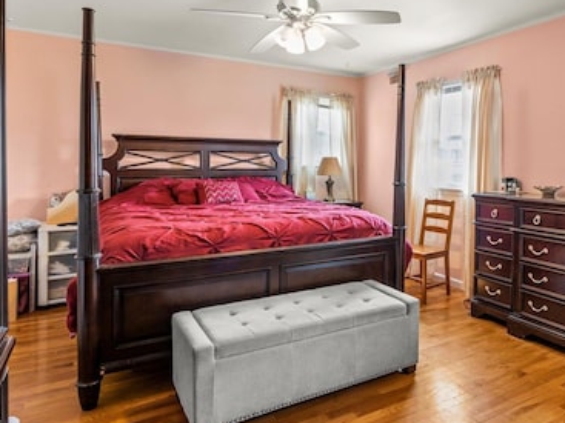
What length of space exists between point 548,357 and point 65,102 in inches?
187

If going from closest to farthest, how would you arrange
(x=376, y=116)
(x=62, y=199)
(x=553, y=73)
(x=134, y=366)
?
1. (x=134, y=366)
2. (x=553, y=73)
3. (x=62, y=199)
4. (x=376, y=116)

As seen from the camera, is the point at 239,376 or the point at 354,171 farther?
the point at 354,171

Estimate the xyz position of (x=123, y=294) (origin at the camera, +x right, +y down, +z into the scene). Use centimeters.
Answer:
(-83, 44, 257)

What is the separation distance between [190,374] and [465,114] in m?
3.49

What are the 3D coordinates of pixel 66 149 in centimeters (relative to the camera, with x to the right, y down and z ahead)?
(-204, -61, 463)

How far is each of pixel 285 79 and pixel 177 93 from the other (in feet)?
4.25

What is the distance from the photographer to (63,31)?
4.44 m

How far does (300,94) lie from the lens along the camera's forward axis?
5428mm

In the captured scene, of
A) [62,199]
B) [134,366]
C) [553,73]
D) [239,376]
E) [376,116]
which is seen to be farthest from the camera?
[376,116]

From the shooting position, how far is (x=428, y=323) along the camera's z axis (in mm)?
3531

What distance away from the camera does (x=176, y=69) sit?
16.3 feet

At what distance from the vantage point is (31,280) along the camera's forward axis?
13.7ft

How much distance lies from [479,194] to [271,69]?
3021mm

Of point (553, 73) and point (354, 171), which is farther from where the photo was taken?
point (354, 171)

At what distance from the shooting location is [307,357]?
234cm

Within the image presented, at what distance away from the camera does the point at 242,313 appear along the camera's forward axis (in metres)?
2.52

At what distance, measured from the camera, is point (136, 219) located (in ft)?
10.8

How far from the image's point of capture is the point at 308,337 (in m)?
2.34

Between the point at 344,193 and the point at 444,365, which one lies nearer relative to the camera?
the point at 444,365

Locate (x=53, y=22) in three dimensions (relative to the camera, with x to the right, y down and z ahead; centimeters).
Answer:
(-197, -168, 417)

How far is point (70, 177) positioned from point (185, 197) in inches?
45.6

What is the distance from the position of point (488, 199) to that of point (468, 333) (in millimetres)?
1092
